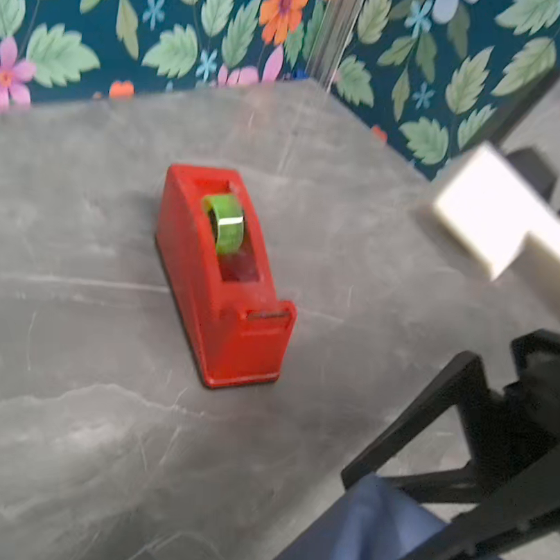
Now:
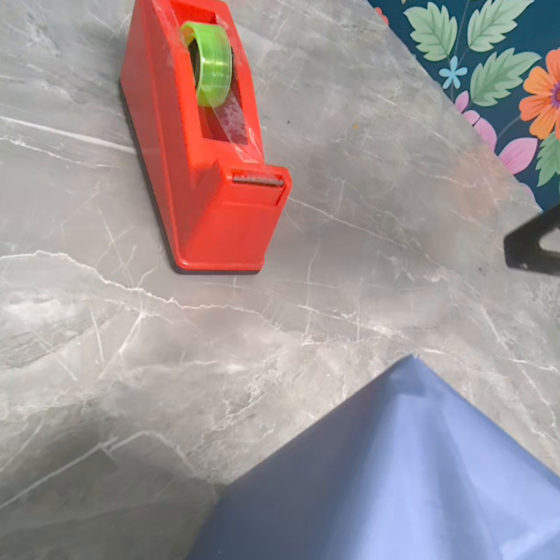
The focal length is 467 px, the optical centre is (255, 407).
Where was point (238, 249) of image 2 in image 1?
[257, 366]
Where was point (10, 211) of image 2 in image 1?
[72, 355]
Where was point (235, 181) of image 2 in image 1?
[249, 317]
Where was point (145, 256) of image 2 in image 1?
[180, 377]
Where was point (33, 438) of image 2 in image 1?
[92, 544]
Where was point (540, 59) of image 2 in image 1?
hidden
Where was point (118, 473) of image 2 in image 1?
out of view
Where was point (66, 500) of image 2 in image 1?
out of view
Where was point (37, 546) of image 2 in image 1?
out of view
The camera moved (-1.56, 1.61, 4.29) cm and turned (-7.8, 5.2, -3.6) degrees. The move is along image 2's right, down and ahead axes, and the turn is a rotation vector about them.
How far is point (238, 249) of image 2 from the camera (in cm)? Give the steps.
Same point in image 1: (257, 366)
Lens distortion: small, but non-square pixels can throw off triangulation
Depth by eye ~ 27.9 cm
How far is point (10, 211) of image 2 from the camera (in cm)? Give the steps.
Same point in image 1: (72, 355)
Lens distortion: small, but non-square pixels can throw off triangulation
Depth by eye ~ 25.2 cm
